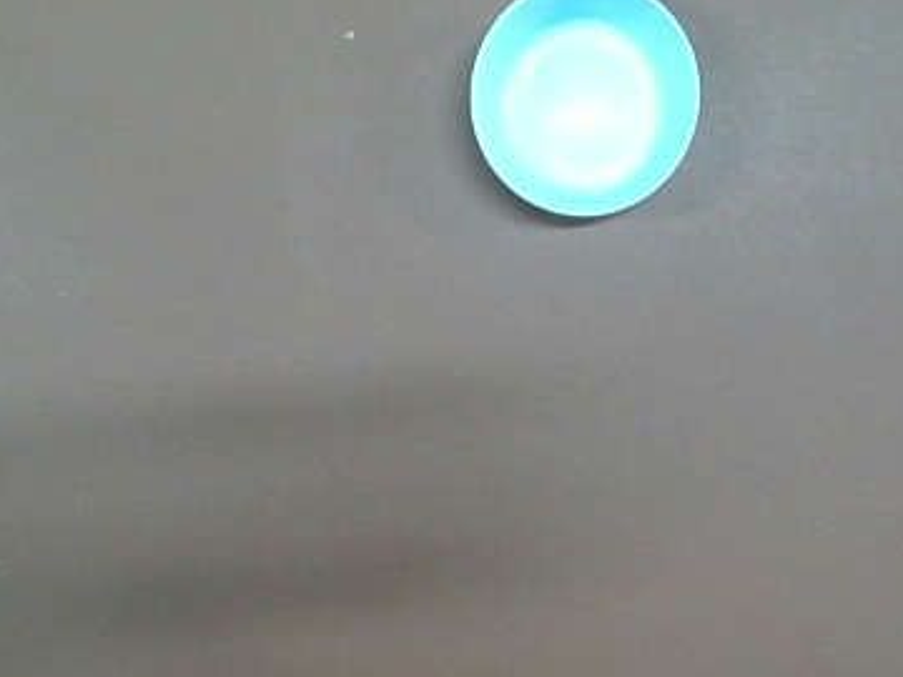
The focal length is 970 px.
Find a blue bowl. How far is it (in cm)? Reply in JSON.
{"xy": [583, 81], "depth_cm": 54.5}
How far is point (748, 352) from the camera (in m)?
0.58
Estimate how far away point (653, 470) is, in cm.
59.2
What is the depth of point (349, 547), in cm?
60.6
